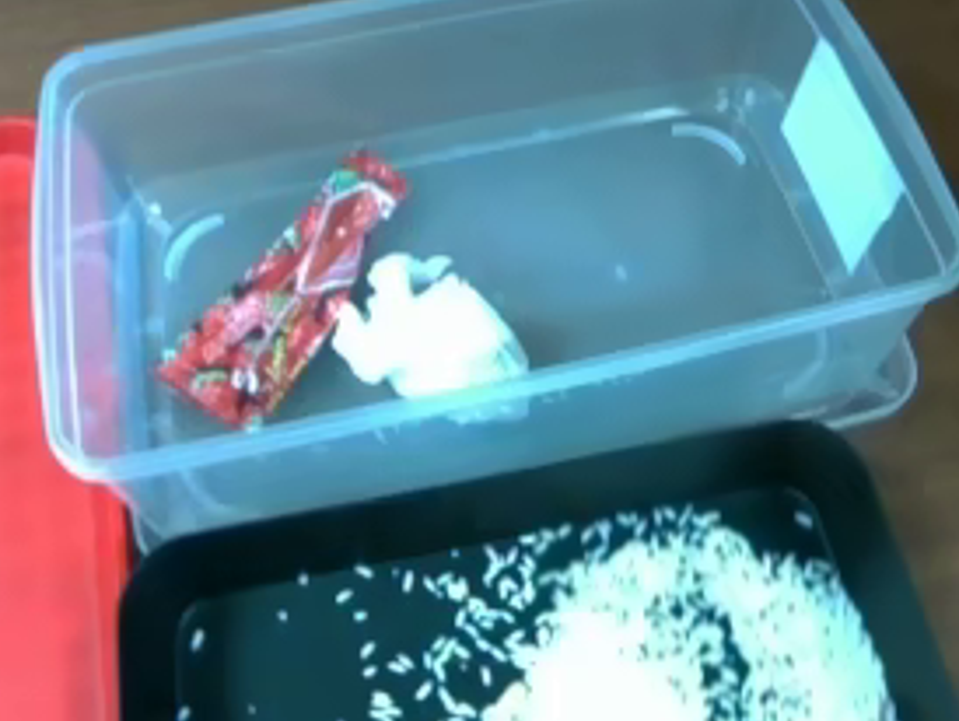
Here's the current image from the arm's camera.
how long is the red wrapper
Give it in cm. Roughly is fine. 13
how far is it the red wrapper located at 232,369 to the black tray located at 264,684
Give it in cm. Roughly is fine. 12
